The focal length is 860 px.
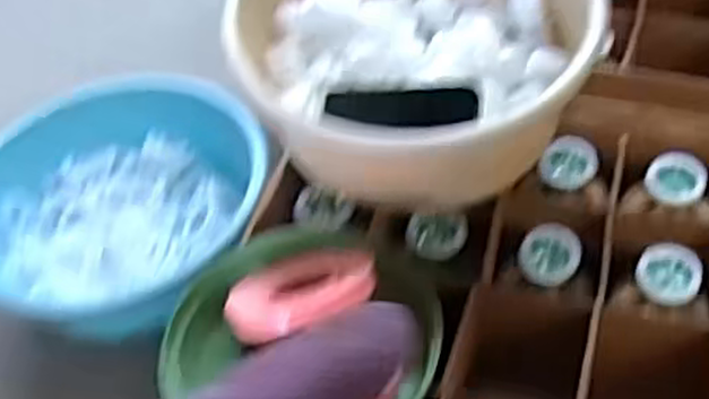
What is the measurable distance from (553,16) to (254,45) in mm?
310

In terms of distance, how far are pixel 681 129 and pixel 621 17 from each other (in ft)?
0.637

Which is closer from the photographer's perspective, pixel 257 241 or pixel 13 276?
pixel 257 241

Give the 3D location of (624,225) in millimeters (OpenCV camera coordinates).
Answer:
(261, 25, 813)

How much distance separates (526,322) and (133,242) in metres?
0.489

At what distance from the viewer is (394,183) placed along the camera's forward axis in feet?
2.699

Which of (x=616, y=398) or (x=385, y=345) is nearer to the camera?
(x=385, y=345)

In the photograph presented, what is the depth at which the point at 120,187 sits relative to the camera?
1.104 metres

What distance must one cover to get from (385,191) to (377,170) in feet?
0.084

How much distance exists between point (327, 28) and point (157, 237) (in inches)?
14.13

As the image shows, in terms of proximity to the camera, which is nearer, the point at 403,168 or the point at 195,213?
the point at 403,168

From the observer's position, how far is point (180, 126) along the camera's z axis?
3.735ft

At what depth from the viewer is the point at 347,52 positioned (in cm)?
86.3

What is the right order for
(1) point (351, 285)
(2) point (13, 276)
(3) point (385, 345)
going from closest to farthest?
(3) point (385, 345), (1) point (351, 285), (2) point (13, 276)

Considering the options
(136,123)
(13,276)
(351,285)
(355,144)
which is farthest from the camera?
(136,123)

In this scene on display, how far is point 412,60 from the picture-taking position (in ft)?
2.830

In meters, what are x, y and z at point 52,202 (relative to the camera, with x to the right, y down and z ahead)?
(-0.371, 0.004, 1.087)

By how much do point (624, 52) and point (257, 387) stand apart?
921 mm

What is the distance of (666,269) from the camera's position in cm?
76.9

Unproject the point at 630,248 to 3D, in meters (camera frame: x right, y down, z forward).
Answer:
(0.265, 0.047, 0.808)

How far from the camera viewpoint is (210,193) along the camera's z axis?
1.096m

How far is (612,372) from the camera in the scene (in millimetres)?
786

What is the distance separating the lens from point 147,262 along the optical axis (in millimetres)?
1034
